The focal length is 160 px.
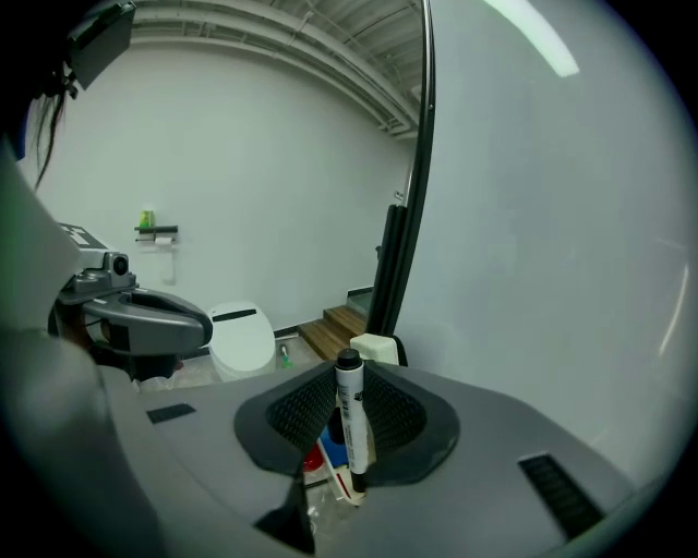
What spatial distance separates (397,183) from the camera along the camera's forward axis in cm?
207.0

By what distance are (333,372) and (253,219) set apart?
1.33 metres

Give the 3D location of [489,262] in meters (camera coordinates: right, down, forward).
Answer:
(0.092, -0.011, 0.089)

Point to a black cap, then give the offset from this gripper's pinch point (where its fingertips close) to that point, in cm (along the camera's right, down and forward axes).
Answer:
[348,359], offset (0.6, -0.2, -0.9)

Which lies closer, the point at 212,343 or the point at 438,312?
the point at 438,312

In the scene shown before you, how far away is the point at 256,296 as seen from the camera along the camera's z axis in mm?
1289

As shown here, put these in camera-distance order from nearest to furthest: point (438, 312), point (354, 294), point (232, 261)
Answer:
point (438, 312) < point (232, 261) < point (354, 294)

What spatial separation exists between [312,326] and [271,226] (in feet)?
3.48

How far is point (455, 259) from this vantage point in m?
0.11

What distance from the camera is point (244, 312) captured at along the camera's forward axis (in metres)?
1.00

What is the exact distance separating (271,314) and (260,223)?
31.79 inches

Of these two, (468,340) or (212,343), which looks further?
(212,343)

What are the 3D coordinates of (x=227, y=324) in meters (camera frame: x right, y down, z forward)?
(-0.751, 0.280, 0.855)

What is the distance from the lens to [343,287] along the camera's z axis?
1.94 m

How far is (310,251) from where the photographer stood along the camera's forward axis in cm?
151.6

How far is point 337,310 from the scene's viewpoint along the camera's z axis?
189.1cm

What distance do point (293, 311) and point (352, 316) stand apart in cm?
63.7

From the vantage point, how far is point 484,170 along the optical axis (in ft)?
0.27
